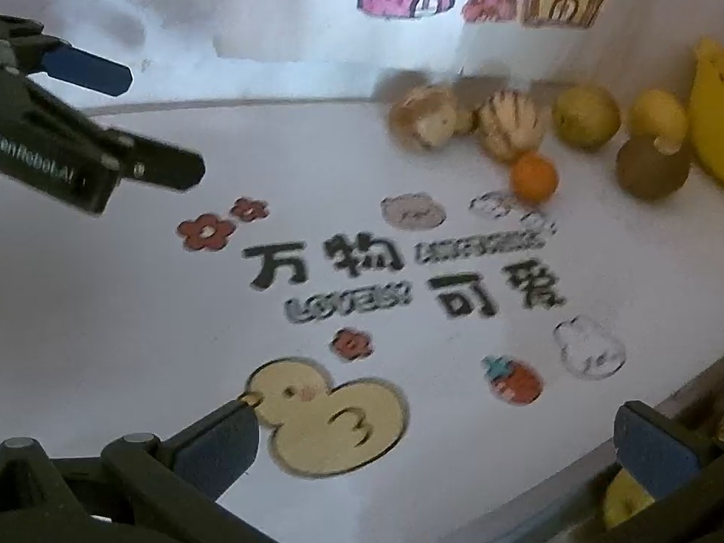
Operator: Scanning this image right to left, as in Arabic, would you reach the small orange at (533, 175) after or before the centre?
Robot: before
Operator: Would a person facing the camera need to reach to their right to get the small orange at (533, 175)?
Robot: no
